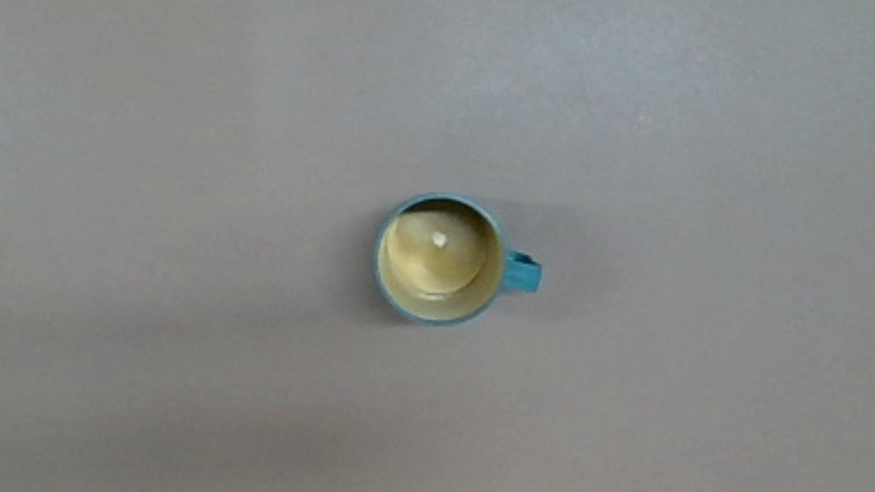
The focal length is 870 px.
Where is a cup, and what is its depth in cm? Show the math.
Pixel: (446, 260)
Edges: (379, 286), (499, 232)
Size in pixels = √((499 - 379)² + (286 - 232)²) = 132 px
True size ≈ 9.3 cm
Distance = focal length · true size / size in pixels = 870 · 9.3 / 132 = 61.3 cm
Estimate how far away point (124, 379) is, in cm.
65.3
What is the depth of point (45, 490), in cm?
67.4
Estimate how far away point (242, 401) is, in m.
0.65
